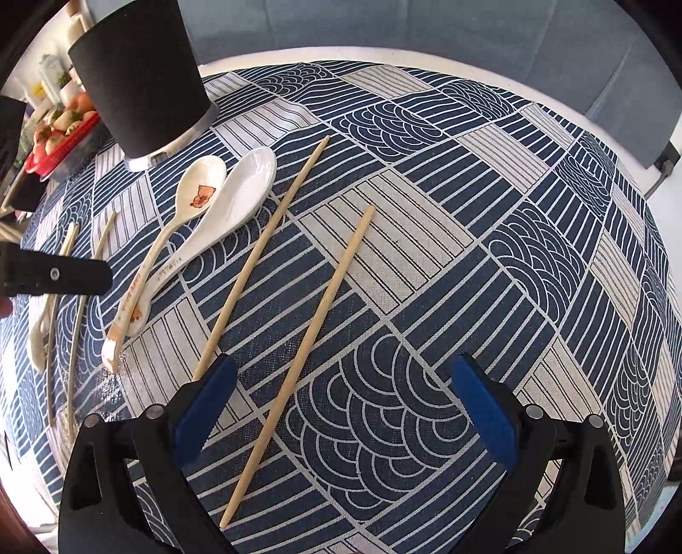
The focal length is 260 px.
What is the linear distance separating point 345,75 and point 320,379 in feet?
0.983

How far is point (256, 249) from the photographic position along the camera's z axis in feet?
0.441

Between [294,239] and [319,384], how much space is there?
77 millimetres

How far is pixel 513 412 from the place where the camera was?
6.2cm

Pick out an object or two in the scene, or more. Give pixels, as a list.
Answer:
- black holder (145, 77)

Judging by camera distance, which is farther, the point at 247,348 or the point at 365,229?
the point at 365,229

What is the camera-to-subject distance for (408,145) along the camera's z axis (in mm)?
171

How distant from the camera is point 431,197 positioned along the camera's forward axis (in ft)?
0.493

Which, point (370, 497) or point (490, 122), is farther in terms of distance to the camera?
point (490, 122)

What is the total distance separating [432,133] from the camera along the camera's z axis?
0.585ft

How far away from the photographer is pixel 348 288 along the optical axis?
0.420 ft

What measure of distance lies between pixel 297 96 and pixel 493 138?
0.188 meters

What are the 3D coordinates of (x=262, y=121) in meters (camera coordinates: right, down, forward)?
(-0.068, -0.142, 0.190)

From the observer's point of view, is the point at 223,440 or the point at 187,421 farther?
the point at 223,440

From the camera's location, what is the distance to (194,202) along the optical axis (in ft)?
0.497

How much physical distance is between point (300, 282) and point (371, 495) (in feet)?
0.357

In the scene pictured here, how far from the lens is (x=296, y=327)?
0.121 m

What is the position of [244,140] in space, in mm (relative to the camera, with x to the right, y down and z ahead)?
(-77, -115, 179)
